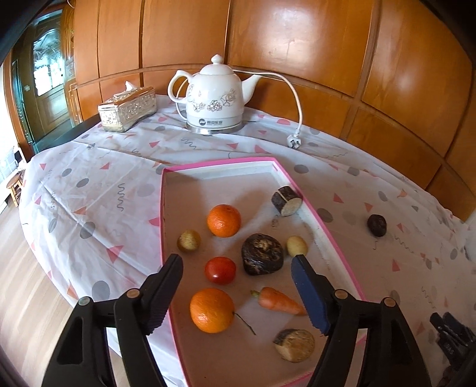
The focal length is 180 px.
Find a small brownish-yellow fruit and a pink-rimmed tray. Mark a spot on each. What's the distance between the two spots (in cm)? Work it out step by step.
Small brownish-yellow fruit: pixel (189, 240), depth ~ 18.2 cm
Pink-rimmed tray: pixel (327, 238), depth ~ 19.7 cm
Gap across the image ~ 15.8 cm
Depth gap = 19.7 - 18.2 = 1.5 cm
Straight-line distance = sqrt(gap across the image**2 + depth gap**2) = sqrt(15.8**2 + 1.5**2) = 15.9 cm
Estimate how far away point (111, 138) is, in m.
0.389
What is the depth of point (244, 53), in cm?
37.1
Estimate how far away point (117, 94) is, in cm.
37.3
